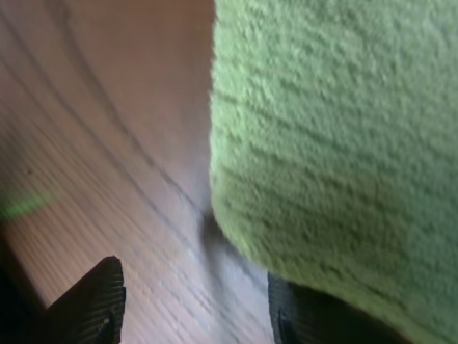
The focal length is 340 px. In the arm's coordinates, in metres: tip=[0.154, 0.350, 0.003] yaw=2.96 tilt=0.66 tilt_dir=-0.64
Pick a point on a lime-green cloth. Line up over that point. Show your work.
Lime-green cloth: at (370, 71)
Spot straight below the gripper: (220, 258)
Gap right in the picture ≈ 0.039 m
Gap up in the picture ≈ 0.057 m
Picture right, in the arm's axes = (cos(yaw), sin(yaw)) = (cos(2.96), sin(2.96)) = (-0.984, 0.181)
Picture up, in the arm's axes = (-sin(yaw), cos(yaw)) = (-0.181, -0.984)
Move = gap right × picture right + gap up × picture up = 0.039 × (-0.984, 0.181) + 0.057 × (-0.181, -0.984) = (-0.049, -0.049) m
New position = tip + move = (0.154, 0.350) + (-0.049, -0.049) = (0.105, 0.301) m
Distance to move = √((-0.049)² + (-0.049)²) = 0.069 m
Lined up before moving (within 0.02 m)? 0.069 ≥ 0.02, so no
